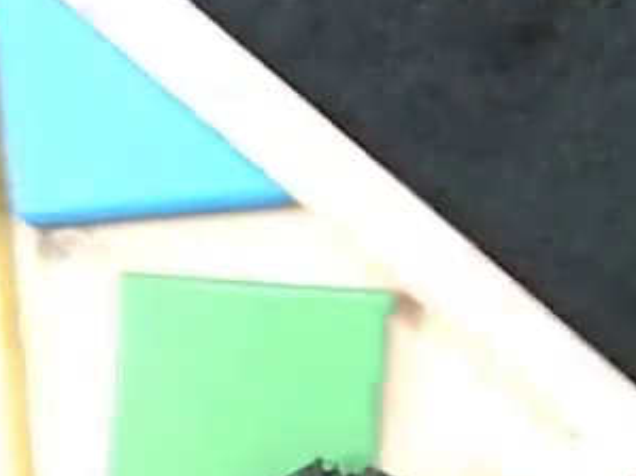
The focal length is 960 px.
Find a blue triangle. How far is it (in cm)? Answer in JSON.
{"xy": [101, 147], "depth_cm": 12.5}
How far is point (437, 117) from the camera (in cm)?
13.1
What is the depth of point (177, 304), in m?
0.127
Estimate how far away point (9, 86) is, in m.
0.124
